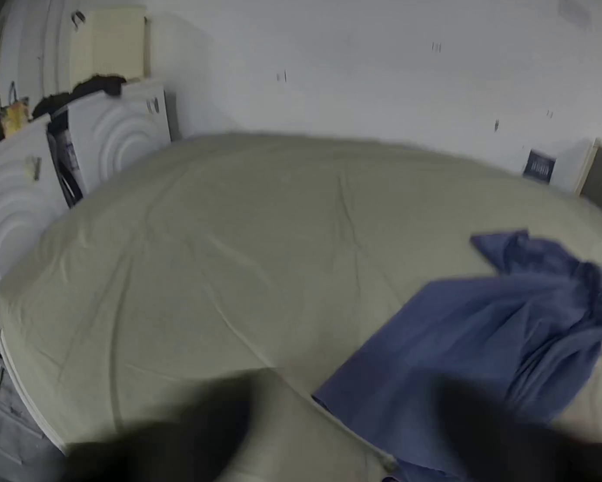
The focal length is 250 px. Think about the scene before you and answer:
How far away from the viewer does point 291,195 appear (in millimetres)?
400

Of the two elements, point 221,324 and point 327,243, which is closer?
point 221,324

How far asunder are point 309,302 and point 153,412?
0.191m

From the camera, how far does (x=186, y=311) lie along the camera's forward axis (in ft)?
0.810

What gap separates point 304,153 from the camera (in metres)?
0.539

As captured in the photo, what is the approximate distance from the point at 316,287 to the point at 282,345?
7.4 cm

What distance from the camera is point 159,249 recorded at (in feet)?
1.074

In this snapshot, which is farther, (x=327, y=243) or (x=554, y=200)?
(x=554, y=200)

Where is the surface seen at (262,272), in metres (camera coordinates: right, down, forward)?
(-0.045, 0.035, 0.281)

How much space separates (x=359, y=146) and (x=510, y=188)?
380 mm

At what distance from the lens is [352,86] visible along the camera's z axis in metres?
0.905

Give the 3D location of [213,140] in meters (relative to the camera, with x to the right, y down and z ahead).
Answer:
(-0.261, -0.292, 0.668)

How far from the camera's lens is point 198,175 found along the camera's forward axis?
0.490 m

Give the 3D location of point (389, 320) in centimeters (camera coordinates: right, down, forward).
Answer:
(8.3, 7.6, 21.6)

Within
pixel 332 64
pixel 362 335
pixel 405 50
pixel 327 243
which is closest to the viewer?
pixel 362 335

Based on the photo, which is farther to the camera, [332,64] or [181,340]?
[332,64]

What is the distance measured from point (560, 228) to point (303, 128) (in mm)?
762

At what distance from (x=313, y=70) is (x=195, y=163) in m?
0.706

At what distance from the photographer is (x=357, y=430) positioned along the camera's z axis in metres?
0.141

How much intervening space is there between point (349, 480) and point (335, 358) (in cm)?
10.5

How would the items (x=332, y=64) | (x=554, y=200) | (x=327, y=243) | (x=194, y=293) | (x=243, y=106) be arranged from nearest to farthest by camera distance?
(x=194, y=293) < (x=327, y=243) < (x=554, y=200) < (x=332, y=64) < (x=243, y=106)

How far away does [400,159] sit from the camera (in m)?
0.509

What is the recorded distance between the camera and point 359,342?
20.8 centimetres
